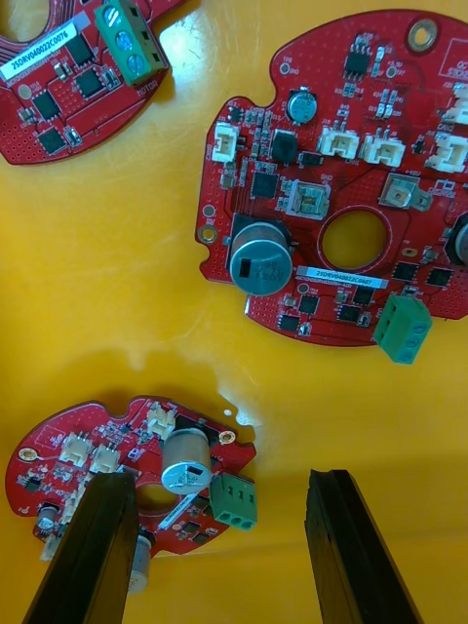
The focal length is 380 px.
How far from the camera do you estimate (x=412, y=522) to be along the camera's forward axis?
161 millimetres

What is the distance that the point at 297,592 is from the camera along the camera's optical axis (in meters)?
0.156

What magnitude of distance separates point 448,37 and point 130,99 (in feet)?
0.259

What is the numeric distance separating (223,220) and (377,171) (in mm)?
43

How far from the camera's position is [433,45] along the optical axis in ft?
0.285

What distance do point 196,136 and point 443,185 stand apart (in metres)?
0.069

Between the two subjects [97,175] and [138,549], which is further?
[138,549]

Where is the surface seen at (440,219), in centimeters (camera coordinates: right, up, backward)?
(6.0, 2.3, -10.5)

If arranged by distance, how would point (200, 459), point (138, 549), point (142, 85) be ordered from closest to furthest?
point (142, 85), point (200, 459), point (138, 549)

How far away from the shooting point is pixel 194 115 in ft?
0.350

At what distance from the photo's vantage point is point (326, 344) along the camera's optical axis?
0.421 ft

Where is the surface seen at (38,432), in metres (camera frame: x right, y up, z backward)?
(-0.063, -0.044, -0.129)

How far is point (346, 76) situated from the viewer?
9.0 centimetres

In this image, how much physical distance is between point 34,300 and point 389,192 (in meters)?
0.115

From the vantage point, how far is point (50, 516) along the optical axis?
142 millimetres

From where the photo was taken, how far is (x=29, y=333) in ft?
0.438

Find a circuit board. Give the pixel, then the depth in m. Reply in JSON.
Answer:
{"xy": [118, 445], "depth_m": 0.134}

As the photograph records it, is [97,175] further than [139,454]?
No
